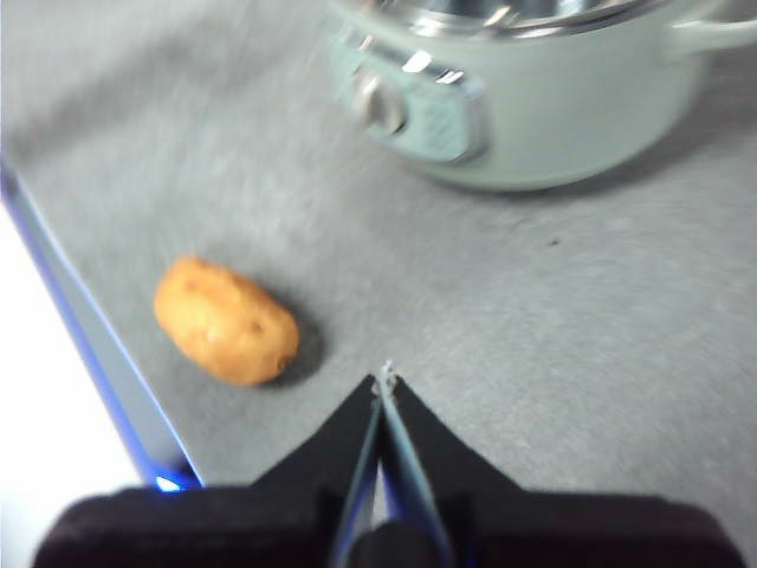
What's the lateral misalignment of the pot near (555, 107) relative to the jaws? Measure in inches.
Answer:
The lateral shift required before the jaws line up with the pot near (555, 107) is 3.4in right.
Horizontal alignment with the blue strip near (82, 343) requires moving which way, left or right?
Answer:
To bring the tool in line with the blue strip near (82, 343), nudge it left.
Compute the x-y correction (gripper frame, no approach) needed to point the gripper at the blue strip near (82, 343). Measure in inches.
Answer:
To line the gripper up with the blue strip near (82, 343) in its own frame, it should move 8.2in left and 3.9in down.
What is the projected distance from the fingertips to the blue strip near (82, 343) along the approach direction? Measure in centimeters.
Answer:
The forward offset of the blue strip near (82, 343) from the gripper's fingertips along the tool axis is 21.2cm.
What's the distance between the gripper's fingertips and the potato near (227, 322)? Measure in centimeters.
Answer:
From the fingertips, the distance to the potato near (227, 322) comes to 18.7cm.
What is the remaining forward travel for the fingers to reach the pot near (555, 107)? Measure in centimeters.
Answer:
The approach depth from the fingertips to the pot near (555, 107) is about 17.5cm.
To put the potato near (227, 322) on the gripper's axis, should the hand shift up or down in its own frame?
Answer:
To aim directly at the potato near (227, 322), the end effector must shift, in its own frame, down.
